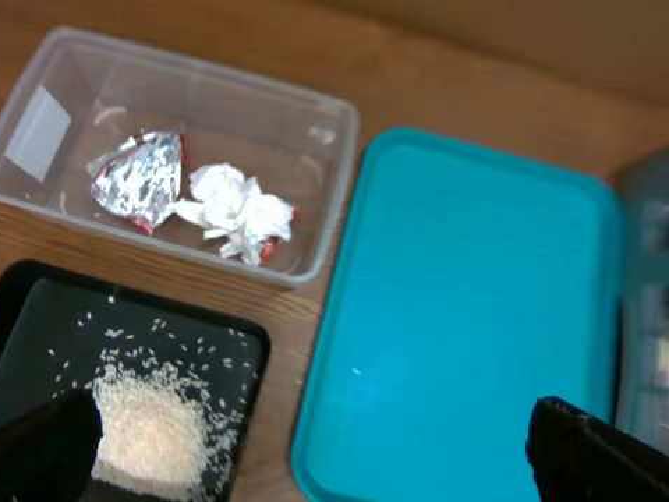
1. To center the gripper on the foil wrapper seen at column 135, row 187, go left or right?
The foil wrapper seen at column 135, row 187 is positioned to the gripper's left.
2. Which way should I jog the tool to line it up with the teal tray seen at column 470, row 315, left or right?
To center on the teal tray seen at column 470, row 315, the arm must translate right.
3. how far ahead of the gripper tips is the foil wrapper seen at column 135, row 187 along its axis
Answer in cm.
The approach-axis offset between the TCP and the foil wrapper seen at column 135, row 187 is 38.2 cm.
4. Ignoring left-right and up-down, how far ahead of the fingers along the tool axis is the teal tray seen at column 470, row 315 in cm?
Looking down the gripper's axis, the fingertips are behind the teal tray seen at column 470, row 315 by 33.9 cm.
